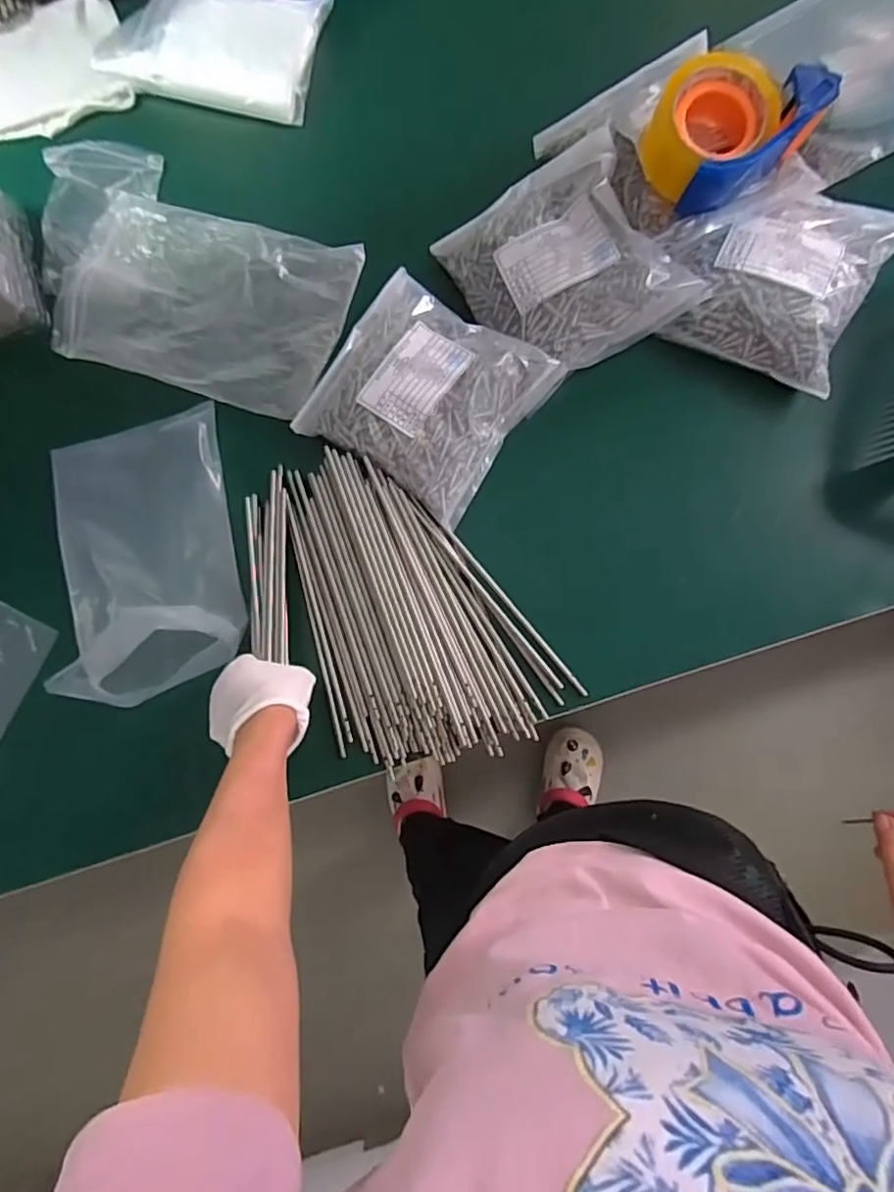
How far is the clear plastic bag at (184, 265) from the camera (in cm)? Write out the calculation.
Opposite edges: (43, 234), (344, 325)
Physical size: about 33.5 cm
Apparent size = sqrt((344 - 43)^2 + (325 - 234)^2) = 314 px
Focal length: about 590 px
Depth = focal length * physical size / apparent size = 590 * 33.5 / 314 = 62.9 cm
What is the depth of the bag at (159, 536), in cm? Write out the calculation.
Opposite edges: (146, 424), (146, 701)
Physical size: about 26.8 cm
Apparent size = 701 - 424 = 277 px
Depth = focal length * physical size / apparent size = 590 * 26.8 / 277 = 57.1 cm
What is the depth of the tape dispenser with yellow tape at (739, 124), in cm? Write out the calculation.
Opposite edges: (664, 201), (826, 66)
Physical size: about 18.6 cm
Apparent size = sqrt((826 - 664)^2 + (201 - 66)^2) = 211 px
Depth = focal length * physical size / apparent size = 590 * 18.6 / 211 = 52.0 cm
